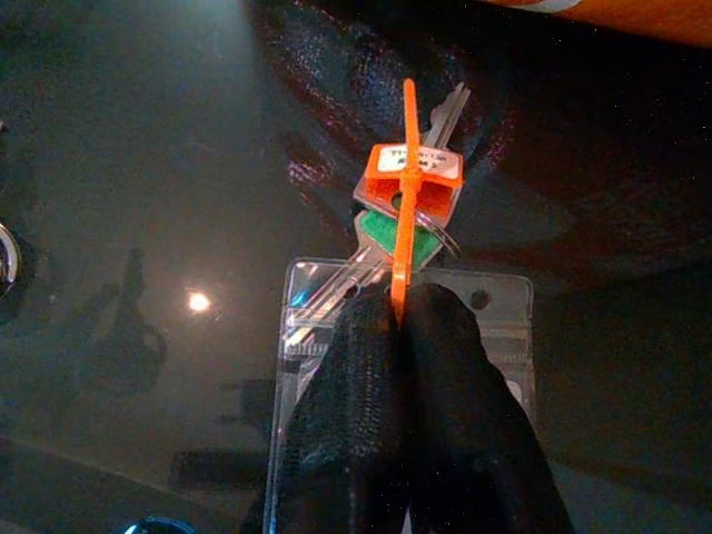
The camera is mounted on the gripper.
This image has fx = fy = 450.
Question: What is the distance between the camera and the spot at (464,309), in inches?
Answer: Depth: 3.4 in.

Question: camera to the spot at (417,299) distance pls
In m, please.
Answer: The spot at (417,299) sits about 0.088 m away.

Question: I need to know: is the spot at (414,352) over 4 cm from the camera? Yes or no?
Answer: yes

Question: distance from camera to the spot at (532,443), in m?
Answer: About 0.061 m.

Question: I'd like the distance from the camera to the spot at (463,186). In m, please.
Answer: The camera is 0.127 m from the spot at (463,186).

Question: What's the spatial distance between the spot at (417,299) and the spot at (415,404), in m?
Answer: It's about 0.027 m.

